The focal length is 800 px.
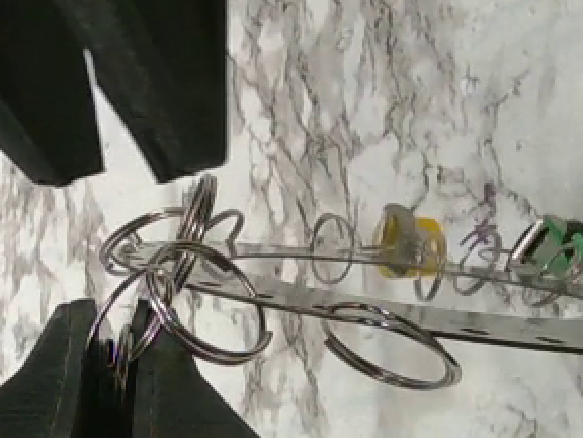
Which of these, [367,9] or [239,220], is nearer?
[367,9]

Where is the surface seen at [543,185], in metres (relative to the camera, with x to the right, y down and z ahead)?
(0.097, -0.013, 0.330)

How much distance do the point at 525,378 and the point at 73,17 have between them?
26.9 cm

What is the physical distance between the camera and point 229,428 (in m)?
0.09

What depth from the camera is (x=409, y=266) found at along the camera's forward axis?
0.36 m

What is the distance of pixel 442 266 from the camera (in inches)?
13.84

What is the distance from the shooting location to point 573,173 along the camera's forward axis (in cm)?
32.4

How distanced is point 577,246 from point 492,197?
3.9cm

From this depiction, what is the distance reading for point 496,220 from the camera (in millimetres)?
340

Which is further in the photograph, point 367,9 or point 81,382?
point 367,9

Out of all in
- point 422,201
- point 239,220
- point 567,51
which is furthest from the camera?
point 239,220

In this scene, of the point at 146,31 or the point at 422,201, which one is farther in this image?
the point at 422,201

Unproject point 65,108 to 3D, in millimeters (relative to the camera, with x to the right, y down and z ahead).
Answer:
(-39, -19, 133)

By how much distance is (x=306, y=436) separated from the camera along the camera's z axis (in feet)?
1.28

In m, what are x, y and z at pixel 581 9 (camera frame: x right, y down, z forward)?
(0.110, -0.080, 0.326)

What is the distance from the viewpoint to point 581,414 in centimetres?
31.6

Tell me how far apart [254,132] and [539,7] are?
0.15 m

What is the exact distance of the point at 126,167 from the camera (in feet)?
1.58

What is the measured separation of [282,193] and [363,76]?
0.07 m

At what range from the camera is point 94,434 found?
99 millimetres

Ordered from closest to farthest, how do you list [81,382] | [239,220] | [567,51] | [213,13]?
[81,382] → [213,13] → [567,51] → [239,220]

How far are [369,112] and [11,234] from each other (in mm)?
305
